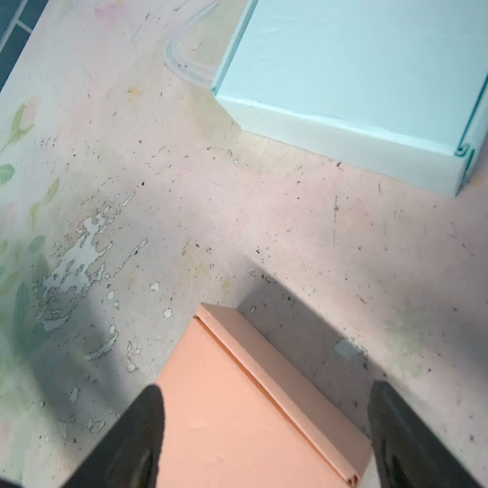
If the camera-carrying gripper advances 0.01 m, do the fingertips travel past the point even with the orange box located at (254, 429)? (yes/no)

No.

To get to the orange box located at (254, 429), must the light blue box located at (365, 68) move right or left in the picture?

left

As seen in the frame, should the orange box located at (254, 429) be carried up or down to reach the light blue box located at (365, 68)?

up

